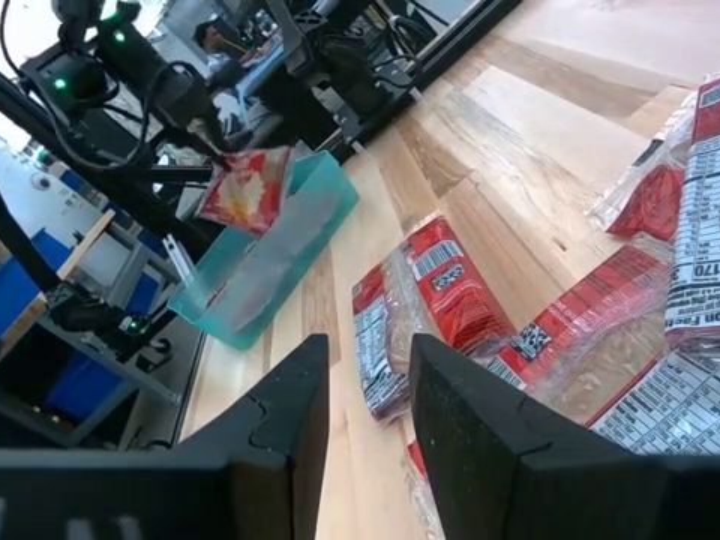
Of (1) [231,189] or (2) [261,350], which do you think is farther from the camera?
(1) [231,189]

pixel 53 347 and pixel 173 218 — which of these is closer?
pixel 173 218

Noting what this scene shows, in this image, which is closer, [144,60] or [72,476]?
[72,476]

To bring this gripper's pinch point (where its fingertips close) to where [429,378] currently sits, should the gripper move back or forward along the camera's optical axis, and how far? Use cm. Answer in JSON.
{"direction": "back", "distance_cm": 2.0}

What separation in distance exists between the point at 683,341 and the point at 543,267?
123mm

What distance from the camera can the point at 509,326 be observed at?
291 mm

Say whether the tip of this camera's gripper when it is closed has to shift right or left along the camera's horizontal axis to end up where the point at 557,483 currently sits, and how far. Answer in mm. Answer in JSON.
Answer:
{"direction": "right", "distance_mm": 18}

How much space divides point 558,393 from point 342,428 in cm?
16.7

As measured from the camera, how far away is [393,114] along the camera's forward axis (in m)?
0.70

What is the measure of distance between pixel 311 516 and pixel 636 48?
443 mm

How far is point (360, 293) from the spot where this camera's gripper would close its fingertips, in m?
0.31

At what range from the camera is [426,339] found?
10.4 cm

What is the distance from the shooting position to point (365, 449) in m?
0.31

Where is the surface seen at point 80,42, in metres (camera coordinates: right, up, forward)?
(-0.293, 0.239, 0.488)

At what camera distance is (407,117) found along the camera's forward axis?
66.5 centimetres

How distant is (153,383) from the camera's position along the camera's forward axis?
2533mm

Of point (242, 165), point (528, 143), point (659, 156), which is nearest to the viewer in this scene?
point (659, 156)

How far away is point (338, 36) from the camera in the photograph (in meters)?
0.66

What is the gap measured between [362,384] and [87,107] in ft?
1.39

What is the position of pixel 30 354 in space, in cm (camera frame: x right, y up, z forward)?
(-187.5, -48.2, 262.2)

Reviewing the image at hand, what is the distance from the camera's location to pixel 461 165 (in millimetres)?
473

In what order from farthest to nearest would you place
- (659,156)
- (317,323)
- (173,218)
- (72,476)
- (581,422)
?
(173,218) → (317,323) → (659,156) → (581,422) → (72,476)

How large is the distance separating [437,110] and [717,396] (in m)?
0.49

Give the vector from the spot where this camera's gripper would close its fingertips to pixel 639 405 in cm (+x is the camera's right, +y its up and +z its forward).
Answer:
(10.6, -3.4, 8.7)

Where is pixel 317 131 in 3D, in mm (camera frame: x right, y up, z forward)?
(-102, 324, 1137)

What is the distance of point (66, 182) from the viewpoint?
360.1 centimetres

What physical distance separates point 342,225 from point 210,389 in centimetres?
24.3
